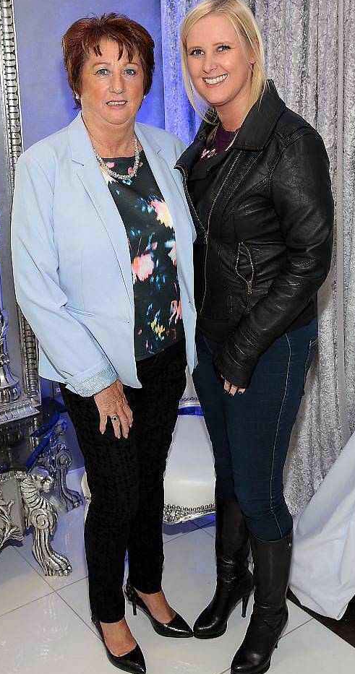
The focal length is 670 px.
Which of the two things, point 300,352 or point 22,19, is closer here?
point 300,352

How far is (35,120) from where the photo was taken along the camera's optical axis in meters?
2.44

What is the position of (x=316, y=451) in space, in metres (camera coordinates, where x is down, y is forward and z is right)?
(0.39, 2.29, 0.48)

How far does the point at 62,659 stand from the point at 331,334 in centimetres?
125

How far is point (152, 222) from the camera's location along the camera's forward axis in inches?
60.4

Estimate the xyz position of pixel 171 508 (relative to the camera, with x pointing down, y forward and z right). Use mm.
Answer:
(550, 2124, -19)

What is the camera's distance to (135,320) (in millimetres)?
1551

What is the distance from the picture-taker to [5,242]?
2.33 m

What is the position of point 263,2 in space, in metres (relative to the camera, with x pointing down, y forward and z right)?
(-1.06, 2.11, 0.27)

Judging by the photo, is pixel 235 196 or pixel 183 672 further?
pixel 183 672

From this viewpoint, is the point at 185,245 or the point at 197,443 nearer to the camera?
the point at 185,245

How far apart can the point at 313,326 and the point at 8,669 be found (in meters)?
1.28

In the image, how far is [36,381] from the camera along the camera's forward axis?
2.52 meters

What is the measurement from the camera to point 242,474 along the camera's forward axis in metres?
1.67

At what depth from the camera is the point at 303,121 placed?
57.5 inches

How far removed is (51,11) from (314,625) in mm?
2227

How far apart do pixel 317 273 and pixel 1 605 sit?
1.48 metres

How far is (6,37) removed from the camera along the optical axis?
218 cm

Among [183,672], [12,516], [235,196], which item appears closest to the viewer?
[235,196]

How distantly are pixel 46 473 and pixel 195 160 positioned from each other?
1200 millimetres

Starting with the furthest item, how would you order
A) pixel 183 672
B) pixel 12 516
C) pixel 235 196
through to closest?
pixel 12 516 > pixel 183 672 > pixel 235 196

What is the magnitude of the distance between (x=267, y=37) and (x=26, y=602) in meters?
1.96

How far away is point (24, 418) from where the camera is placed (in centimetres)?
246
